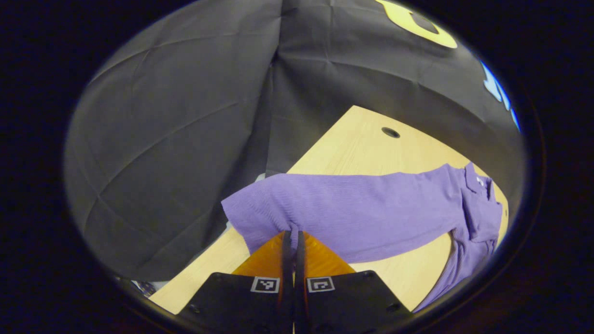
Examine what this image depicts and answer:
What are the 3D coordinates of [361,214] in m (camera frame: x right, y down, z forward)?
(0.081, 0.066, 0.174)

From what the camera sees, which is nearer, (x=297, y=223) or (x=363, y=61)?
(x=297, y=223)

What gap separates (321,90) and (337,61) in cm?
16.7

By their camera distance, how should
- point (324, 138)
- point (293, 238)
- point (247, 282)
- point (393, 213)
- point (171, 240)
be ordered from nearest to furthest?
1. point (247, 282)
2. point (293, 238)
3. point (393, 213)
4. point (324, 138)
5. point (171, 240)

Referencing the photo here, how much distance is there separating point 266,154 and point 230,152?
10.82 inches

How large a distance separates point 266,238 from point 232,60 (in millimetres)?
618

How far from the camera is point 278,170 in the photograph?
40.61 inches

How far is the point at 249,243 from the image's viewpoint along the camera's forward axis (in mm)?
134

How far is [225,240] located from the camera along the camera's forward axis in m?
0.14

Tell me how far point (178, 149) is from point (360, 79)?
27.49 inches

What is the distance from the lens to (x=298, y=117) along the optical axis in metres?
0.71

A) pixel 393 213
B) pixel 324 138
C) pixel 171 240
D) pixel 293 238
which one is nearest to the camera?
pixel 293 238

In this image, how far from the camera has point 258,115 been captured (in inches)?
26.27

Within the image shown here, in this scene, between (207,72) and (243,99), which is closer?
(207,72)

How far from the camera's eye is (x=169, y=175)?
386 millimetres

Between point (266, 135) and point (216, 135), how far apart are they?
31.5cm

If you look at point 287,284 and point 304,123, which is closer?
point 287,284

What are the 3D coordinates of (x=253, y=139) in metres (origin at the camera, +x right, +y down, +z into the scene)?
(-0.209, -0.153, 0.717)

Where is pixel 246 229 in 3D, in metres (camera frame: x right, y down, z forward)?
(-0.052, 0.074, 0.143)

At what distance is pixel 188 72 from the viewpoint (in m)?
0.29

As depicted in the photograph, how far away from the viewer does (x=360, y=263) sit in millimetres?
128

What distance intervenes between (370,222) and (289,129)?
2.309 ft

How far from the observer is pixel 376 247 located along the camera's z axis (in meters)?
0.14
